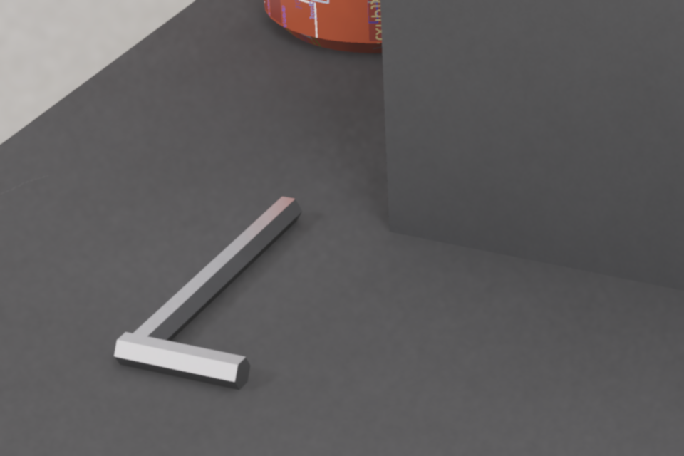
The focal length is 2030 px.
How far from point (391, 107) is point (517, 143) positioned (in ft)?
0.120

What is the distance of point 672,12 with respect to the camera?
1.591 feet

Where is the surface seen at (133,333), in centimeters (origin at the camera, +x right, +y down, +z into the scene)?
(-5.1, 2.6, 49.6)

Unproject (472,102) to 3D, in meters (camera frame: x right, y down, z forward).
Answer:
(0.034, -0.032, 0.523)

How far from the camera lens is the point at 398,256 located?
21.27 inches

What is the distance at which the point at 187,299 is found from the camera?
510mm

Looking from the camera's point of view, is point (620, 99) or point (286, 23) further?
point (286, 23)

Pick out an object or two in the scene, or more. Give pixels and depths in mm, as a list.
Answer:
- hex key (194, 299): 512 mm

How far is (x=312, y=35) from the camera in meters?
0.669

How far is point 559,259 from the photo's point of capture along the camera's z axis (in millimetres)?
531

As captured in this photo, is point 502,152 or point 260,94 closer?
point 502,152

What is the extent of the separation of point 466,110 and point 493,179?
0.020 meters

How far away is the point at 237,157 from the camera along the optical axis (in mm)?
602

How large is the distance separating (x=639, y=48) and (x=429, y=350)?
0.090m

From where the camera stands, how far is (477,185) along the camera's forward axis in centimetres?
53.3

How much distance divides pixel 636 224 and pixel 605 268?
0.017 meters

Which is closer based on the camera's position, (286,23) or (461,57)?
(461,57)

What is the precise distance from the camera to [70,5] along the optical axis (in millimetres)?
1320
